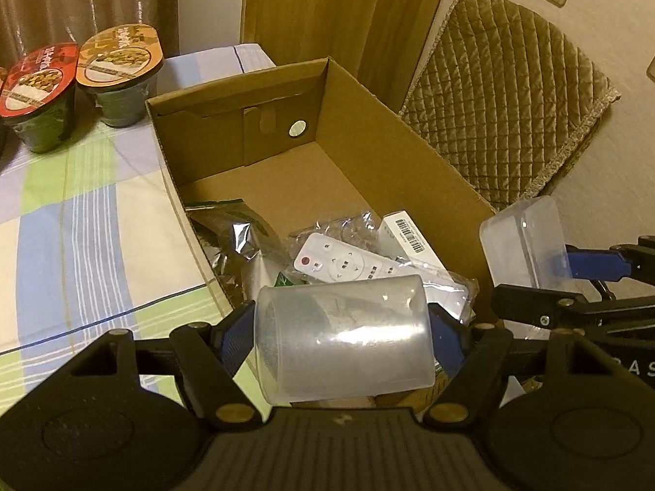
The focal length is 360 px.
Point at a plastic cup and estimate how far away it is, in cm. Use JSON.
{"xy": [344, 339], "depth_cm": 12.6}
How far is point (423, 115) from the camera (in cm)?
85.4
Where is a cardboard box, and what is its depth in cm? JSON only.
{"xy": [398, 138], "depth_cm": 34.1}
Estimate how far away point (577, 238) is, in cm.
68.2
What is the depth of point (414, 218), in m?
0.366
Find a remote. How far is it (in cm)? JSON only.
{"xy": [349, 265], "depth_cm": 29.5}
